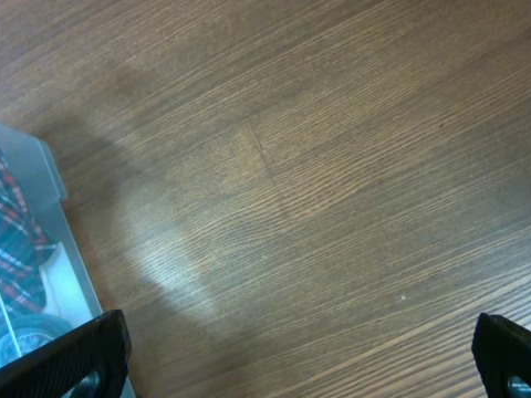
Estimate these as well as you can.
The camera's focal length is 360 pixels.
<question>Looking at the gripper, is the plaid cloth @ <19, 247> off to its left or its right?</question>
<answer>left</answer>
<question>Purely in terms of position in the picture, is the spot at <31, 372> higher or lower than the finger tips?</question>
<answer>lower</answer>
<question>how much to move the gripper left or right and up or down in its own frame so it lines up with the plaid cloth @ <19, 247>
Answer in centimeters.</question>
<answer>left: 22.9, then down: 8.0</answer>
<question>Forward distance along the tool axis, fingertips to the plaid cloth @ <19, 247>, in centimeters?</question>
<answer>16.4</answer>
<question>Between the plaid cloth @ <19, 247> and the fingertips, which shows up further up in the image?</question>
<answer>the plaid cloth @ <19, 247></answer>
